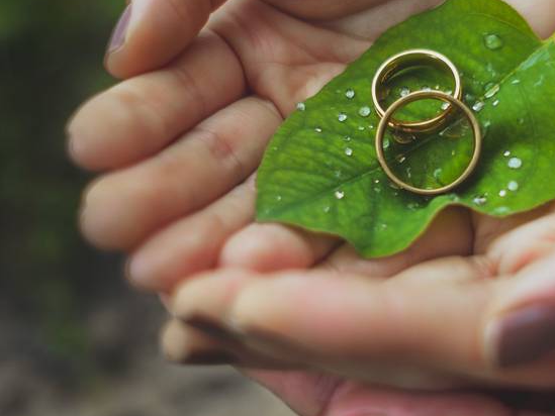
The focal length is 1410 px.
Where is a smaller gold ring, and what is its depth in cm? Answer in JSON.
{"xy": [414, 99], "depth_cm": 27.5}
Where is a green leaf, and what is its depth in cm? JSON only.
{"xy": [502, 100], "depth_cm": 27.9}
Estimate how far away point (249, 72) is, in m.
0.288
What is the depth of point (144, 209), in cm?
24.6
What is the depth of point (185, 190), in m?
0.254
